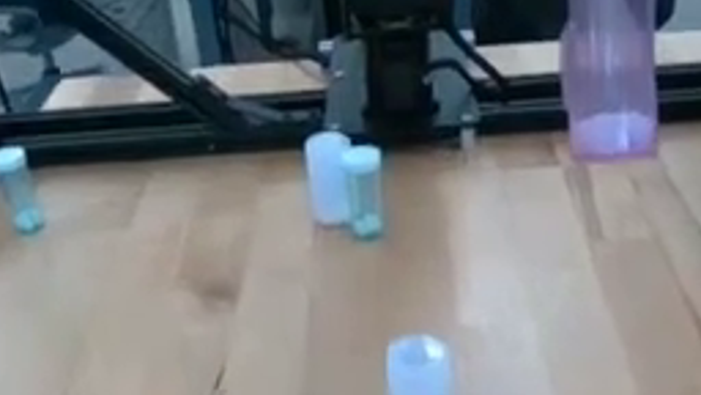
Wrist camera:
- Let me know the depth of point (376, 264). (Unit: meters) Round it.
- 0.61 m
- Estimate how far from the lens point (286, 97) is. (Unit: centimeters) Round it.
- 81 cm
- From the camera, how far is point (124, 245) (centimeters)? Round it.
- 66 cm
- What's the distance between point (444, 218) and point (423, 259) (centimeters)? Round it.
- 5 cm
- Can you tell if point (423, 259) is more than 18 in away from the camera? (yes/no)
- Yes
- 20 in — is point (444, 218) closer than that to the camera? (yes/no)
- No
